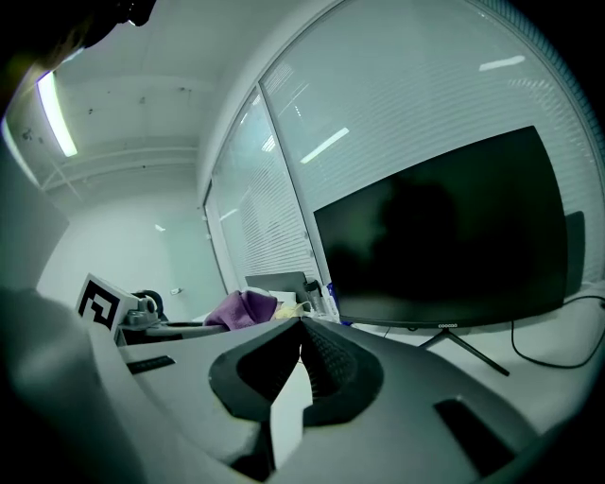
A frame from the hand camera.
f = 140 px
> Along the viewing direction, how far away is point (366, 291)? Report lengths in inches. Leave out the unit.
13.8
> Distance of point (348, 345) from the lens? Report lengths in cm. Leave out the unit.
6.2
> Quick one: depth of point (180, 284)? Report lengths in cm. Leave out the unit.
175.1
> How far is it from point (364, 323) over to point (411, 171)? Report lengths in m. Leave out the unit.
0.403
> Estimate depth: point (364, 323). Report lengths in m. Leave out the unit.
0.364
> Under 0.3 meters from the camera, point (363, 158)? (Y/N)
N.
